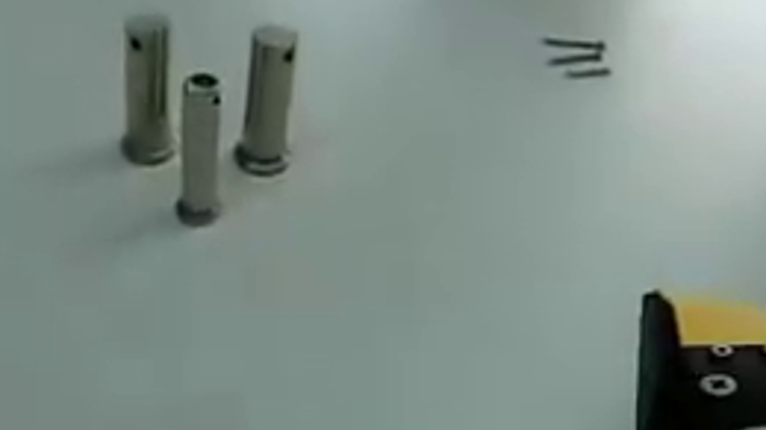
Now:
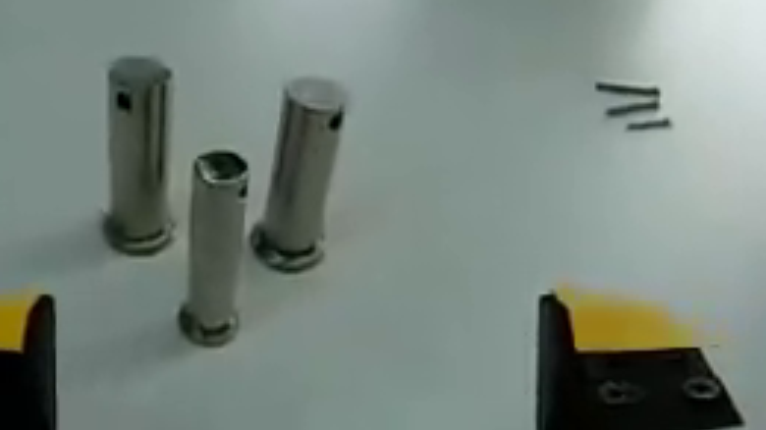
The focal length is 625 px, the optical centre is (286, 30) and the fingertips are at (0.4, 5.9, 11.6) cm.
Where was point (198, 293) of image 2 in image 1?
[188, 186]
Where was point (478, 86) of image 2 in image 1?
[441, 42]
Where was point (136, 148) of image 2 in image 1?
[145, 82]
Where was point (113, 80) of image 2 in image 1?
[127, 31]
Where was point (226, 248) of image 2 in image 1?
[207, 145]
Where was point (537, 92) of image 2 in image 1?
[500, 50]
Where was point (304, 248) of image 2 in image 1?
[273, 157]
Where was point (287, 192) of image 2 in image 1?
[257, 114]
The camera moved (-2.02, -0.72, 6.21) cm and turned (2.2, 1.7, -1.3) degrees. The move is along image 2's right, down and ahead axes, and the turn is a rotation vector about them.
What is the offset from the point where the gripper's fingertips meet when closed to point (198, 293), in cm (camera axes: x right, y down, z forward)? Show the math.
In image 1: (188, 186)
Lens distortion: too large to triangulate
Depth: about 16.0 cm
Right of the camera: about -2.4 cm
Down from the camera: about 7.2 cm
From the fingertips = (right, down, depth) - fingertips = (-2.4, 7.2, 16.0) - (0.4, 5.9, 11.6) = (-2.8, 1.3, 4.4) cm
Between the fingers? no
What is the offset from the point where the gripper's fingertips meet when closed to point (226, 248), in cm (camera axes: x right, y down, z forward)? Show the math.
In image 1: (207, 145)
Lens distortion: too large to triangulate
Depth: about 15.2 cm
Right of the camera: about -1.5 cm
Down from the camera: about 5.6 cm
From the fingertips = (right, down, depth) - fingertips = (-1.5, 5.6, 15.2) - (0.4, 5.9, 11.6) = (-1.9, -0.3, 3.6) cm
Between the fingers? no
